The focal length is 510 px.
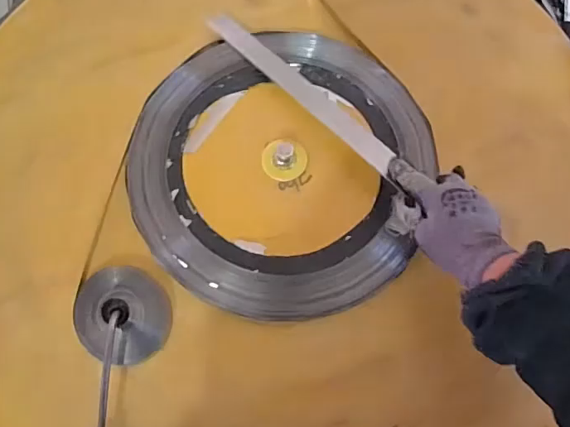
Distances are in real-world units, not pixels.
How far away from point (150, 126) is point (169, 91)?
50 millimetres

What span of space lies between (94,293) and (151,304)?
0.063m

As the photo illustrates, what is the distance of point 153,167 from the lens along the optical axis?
0.565m

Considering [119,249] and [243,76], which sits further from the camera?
[243,76]

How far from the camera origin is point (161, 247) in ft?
1.754

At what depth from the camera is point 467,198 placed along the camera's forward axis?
46.1 cm

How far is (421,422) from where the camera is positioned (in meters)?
0.479

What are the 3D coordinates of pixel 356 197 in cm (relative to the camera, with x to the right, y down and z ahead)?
(7.9, -1.7, 55.9)

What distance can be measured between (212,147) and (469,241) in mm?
303

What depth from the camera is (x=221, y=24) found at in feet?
2.097

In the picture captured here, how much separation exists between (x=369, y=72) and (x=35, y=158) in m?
0.428

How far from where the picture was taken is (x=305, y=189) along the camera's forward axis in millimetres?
562

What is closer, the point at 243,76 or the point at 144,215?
the point at 144,215

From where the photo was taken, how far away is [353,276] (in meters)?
0.539

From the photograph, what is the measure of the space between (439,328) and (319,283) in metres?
0.143

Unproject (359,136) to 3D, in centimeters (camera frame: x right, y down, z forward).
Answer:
(8.3, -8.7, 56.7)

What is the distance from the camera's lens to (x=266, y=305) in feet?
1.721

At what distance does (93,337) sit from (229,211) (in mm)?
204

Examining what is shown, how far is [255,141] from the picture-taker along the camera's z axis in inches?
22.84

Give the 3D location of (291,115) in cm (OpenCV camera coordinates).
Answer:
(0.8, -11.4, 58.8)
